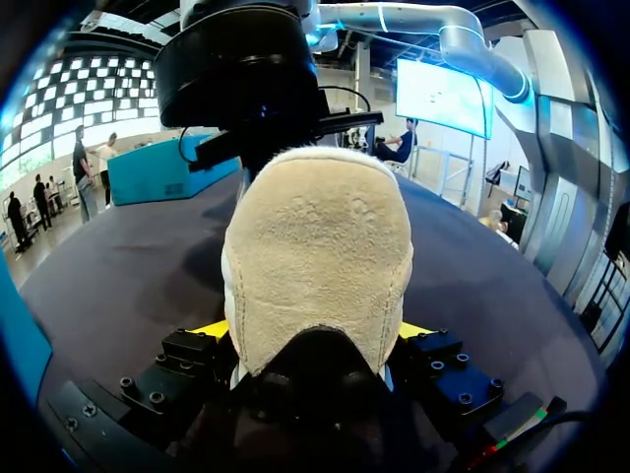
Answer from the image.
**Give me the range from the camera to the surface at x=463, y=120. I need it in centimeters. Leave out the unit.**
129.4

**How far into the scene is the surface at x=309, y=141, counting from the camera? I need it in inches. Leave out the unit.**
4.9

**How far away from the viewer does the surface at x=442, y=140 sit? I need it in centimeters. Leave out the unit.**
278.8

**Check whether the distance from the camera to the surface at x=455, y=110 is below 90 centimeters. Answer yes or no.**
no

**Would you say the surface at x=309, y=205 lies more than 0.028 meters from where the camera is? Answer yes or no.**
yes

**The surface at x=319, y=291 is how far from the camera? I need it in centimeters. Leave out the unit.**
6.4

